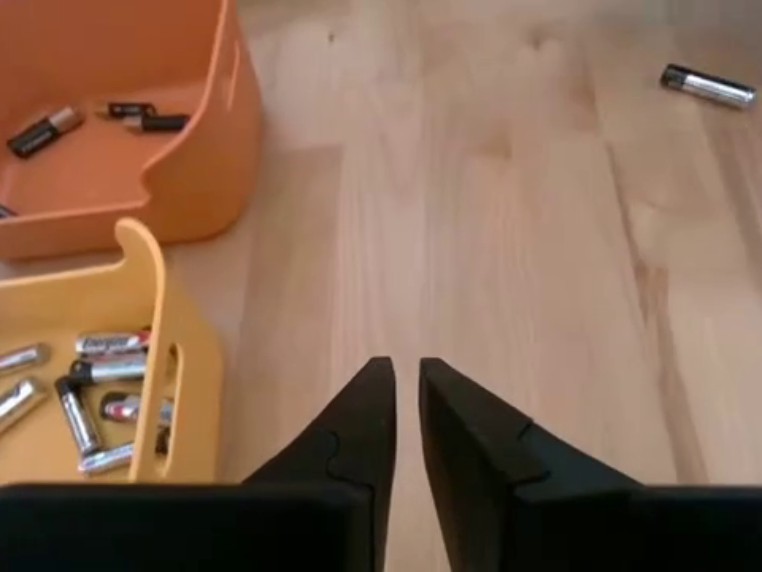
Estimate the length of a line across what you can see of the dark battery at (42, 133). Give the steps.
Real size ≈ 5.0 cm
Edge pixels: (12, 152), (78, 111)
Apparent size = √((78 − 12)² + (152 − 111)²) = 78 px
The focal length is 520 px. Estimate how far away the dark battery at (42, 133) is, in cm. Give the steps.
Distance = focal length × real size / apparent size = 520 × 5.0 / 78 = 33.3 cm
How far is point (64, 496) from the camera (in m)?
0.034
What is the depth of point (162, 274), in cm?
18.3
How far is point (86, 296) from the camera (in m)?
0.239
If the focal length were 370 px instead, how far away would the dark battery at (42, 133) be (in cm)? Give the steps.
Distance = focal length × real size / apparent size = 370 × 5.0 / 78 = 23.7 cm
